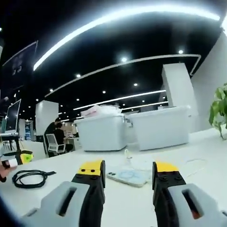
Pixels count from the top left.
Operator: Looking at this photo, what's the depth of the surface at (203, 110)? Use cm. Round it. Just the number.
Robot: 259
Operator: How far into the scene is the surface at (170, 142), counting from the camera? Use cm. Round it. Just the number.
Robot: 53
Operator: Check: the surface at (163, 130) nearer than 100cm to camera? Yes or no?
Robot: Yes.
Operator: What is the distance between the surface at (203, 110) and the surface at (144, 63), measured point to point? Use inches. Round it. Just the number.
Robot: 110
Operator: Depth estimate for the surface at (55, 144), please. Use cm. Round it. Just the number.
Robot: 264
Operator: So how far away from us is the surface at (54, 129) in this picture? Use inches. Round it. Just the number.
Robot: 117
